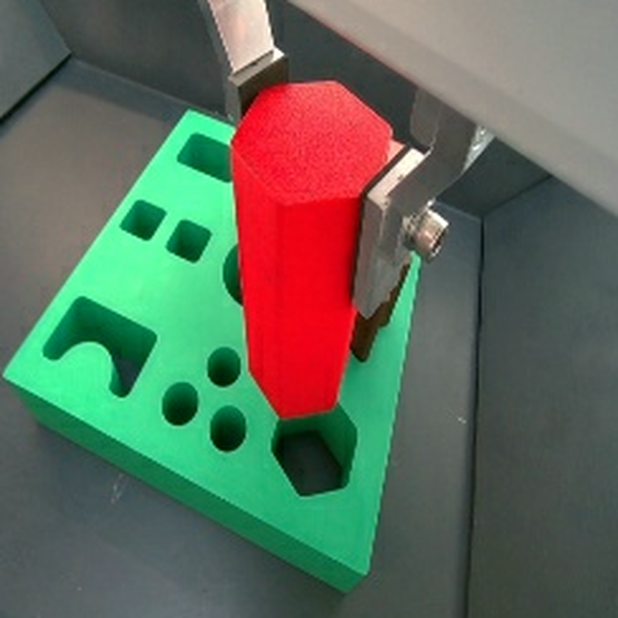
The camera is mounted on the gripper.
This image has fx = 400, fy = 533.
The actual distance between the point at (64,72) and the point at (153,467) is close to 0.40 metres.
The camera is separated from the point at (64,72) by 0.44 metres.
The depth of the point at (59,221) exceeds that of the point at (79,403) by 0.12 metres.
